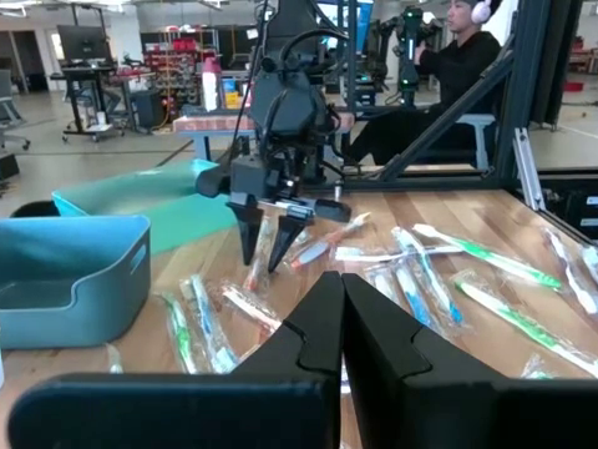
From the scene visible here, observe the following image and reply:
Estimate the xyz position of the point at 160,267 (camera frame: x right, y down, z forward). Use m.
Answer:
(-0.177, 0.055, 0.513)

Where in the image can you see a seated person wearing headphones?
(451,55)

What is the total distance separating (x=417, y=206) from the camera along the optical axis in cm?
67.9

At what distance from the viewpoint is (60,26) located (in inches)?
176.36

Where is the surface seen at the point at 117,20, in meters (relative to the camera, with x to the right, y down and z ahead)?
(-2.042, -2.290, 4.537)

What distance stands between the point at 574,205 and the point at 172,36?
4810 mm

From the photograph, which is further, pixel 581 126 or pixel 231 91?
pixel 581 126

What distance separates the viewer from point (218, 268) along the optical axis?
504mm

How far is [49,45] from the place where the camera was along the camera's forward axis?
473.1cm

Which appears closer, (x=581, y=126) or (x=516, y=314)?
(x=516, y=314)

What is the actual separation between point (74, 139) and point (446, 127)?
5.434 metres

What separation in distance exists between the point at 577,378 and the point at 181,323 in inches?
13.44

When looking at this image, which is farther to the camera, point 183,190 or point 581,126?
point 581,126

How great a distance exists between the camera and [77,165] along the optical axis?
14.308ft

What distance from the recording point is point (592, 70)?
3.944 m

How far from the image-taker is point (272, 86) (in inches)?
15.48

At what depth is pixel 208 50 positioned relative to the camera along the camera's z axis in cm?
461.5

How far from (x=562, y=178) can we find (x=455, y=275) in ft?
1.410
